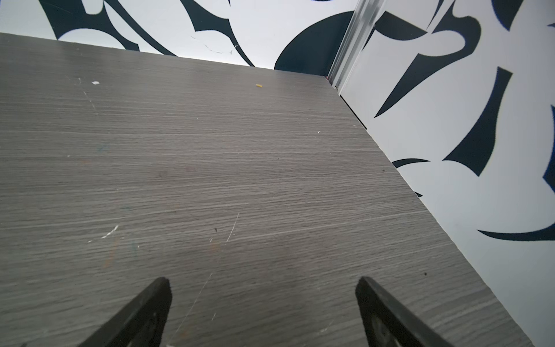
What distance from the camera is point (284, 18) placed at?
377 millimetres

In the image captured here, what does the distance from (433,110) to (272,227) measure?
0.303m

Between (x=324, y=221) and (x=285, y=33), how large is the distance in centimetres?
37.3

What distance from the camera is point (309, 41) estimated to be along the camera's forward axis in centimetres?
41.4

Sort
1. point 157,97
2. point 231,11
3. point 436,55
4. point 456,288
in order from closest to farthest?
1. point 456,288
2. point 157,97
3. point 436,55
4. point 231,11

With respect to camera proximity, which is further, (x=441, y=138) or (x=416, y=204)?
(x=441, y=138)

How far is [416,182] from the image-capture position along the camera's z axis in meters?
0.319

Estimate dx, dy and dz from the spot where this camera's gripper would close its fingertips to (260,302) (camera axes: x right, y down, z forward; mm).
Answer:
(-2, 36, 47)

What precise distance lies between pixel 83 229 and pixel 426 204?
42.3 cm

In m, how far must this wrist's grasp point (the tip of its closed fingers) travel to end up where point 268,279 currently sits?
0.063

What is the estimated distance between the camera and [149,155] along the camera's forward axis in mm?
201

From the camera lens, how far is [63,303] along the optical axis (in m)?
0.118

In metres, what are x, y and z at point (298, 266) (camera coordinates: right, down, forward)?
(0.028, 0.071, 0.163)

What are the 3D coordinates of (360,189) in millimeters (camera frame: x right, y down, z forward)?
(116, 16, 237)

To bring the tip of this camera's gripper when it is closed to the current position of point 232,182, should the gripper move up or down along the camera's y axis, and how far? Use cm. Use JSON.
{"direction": "up", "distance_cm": 4.3}

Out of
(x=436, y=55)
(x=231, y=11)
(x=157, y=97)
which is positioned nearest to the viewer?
(x=157, y=97)

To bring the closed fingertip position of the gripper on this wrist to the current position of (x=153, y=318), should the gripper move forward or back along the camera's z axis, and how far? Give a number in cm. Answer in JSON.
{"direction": "back", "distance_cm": 1.9}

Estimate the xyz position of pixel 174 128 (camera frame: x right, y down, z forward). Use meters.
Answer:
(-0.109, -0.053, 0.234)

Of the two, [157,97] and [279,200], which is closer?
[279,200]

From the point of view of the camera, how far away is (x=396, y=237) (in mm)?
204

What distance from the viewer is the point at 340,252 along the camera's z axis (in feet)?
0.586

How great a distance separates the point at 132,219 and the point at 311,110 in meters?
0.291

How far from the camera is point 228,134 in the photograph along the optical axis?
0.814ft

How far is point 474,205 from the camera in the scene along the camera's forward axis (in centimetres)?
25.0

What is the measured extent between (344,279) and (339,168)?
13.1cm

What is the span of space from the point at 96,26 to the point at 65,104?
0.644 feet

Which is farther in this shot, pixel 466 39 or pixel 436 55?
pixel 436 55
